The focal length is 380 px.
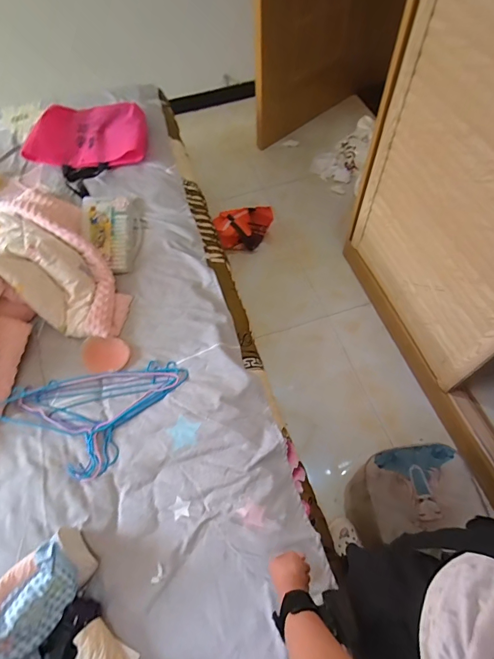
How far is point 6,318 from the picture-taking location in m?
0.917

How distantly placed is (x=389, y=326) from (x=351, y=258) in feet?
1.071

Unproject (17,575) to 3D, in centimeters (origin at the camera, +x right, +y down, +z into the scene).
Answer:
(-38.6, 41.4, 63.6)

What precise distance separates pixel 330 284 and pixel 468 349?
62.6 cm

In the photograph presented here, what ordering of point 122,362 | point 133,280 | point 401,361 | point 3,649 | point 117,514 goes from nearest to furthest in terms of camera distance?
point 3,649 → point 117,514 → point 122,362 → point 133,280 → point 401,361

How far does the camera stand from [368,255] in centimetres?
141.1

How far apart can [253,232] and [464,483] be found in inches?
45.07

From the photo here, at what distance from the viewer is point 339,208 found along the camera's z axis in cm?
174.1

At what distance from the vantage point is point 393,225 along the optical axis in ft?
3.922

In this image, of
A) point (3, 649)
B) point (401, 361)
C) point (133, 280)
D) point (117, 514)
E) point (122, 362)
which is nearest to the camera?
point (3, 649)

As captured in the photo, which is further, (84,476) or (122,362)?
(122,362)

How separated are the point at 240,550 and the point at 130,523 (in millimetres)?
229

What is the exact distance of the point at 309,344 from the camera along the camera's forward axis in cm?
143.9

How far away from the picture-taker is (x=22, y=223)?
977 mm

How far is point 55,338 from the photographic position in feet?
3.128

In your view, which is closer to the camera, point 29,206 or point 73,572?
point 73,572

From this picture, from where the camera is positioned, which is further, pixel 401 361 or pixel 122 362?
pixel 401 361

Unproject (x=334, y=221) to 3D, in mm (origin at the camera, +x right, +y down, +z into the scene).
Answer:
(392, -485, 1706)

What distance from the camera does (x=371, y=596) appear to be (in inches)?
18.18

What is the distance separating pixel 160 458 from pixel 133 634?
29.9 cm

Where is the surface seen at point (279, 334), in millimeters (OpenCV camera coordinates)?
(128, 20, 1467)

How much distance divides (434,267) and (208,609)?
3.226 feet

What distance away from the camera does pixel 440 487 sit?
0.926 metres
